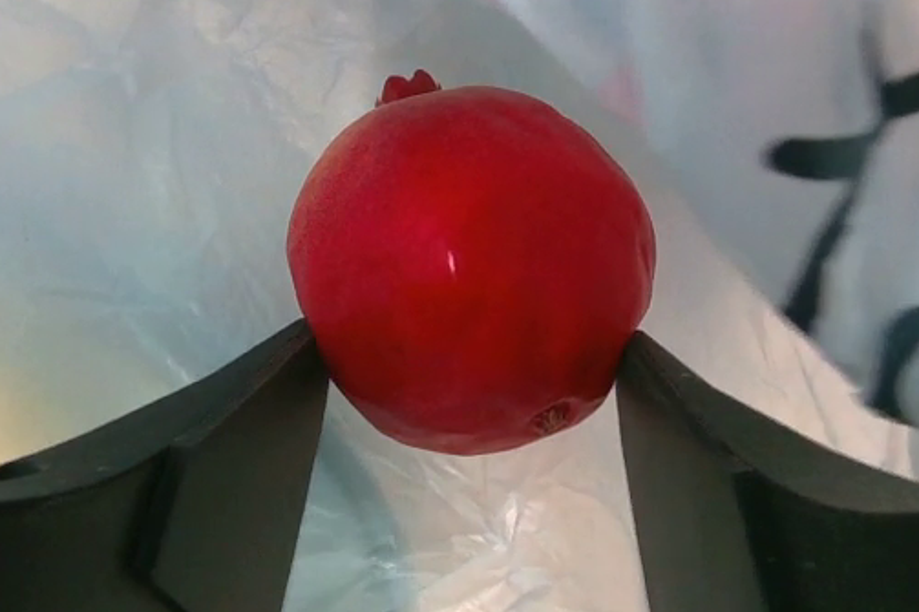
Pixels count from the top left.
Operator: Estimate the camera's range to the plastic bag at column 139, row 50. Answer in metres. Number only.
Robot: 0.216
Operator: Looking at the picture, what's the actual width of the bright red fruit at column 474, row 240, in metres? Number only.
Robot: 0.067
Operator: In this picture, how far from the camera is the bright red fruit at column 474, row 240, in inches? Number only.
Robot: 4.6
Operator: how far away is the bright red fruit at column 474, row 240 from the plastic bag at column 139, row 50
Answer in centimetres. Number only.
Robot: 15.6
